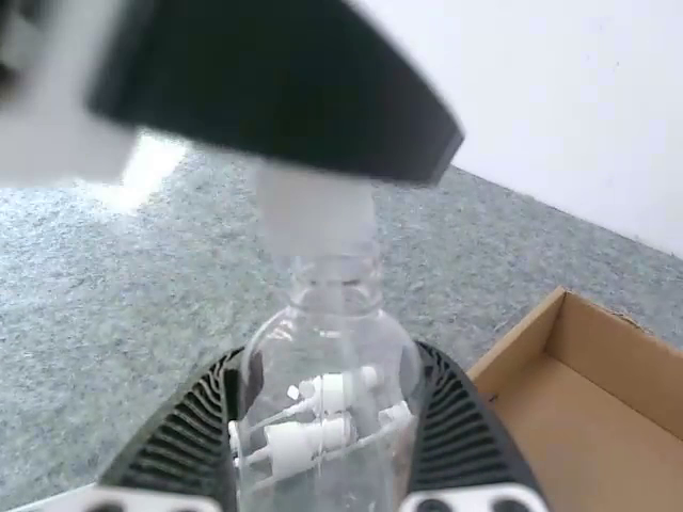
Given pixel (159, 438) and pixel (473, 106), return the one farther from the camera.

pixel (473, 106)

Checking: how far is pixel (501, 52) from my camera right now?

476 mm

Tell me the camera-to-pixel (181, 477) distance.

81 mm

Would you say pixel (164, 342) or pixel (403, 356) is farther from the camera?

pixel (164, 342)

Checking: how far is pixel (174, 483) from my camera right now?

79 mm

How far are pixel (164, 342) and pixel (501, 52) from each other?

408 mm

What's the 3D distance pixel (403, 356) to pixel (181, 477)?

55 mm

